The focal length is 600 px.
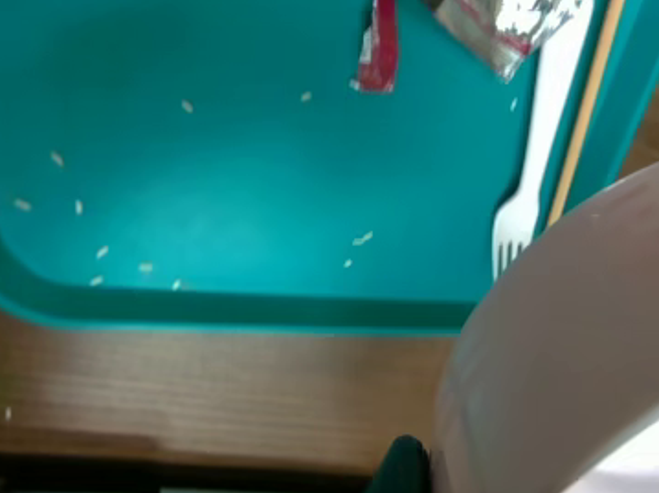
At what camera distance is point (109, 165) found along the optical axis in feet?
0.904

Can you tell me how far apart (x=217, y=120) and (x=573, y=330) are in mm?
226

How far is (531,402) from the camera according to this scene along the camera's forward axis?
0.064 m

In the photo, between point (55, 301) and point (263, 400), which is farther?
point (263, 400)

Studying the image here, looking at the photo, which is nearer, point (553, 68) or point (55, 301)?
point (553, 68)

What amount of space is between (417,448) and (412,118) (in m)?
0.215

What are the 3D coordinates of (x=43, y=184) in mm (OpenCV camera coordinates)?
(-119, -26, 276)

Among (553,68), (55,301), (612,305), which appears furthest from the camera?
(55,301)

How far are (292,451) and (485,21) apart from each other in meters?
0.294

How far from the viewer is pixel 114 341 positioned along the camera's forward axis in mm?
333

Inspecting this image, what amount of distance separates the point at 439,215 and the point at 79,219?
0.169 meters

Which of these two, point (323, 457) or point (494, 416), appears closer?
point (494, 416)

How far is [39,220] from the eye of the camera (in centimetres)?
28.5

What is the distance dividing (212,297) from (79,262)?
0.061 meters

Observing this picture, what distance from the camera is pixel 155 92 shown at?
26.1 centimetres

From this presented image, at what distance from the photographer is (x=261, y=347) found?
1.143 ft

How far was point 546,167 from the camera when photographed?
0.301 m

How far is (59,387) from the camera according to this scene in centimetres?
34.3

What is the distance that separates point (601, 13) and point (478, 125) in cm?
7.6

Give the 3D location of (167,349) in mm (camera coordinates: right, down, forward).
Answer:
(-85, 56, 340)

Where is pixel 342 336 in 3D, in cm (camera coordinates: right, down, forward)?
(0.9, 5.3, 35.3)

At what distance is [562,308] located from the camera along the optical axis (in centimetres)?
7.1

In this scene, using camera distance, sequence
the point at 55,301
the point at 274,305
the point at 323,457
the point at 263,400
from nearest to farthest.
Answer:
the point at 55,301, the point at 274,305, the point at 263,400, the point at 323,457
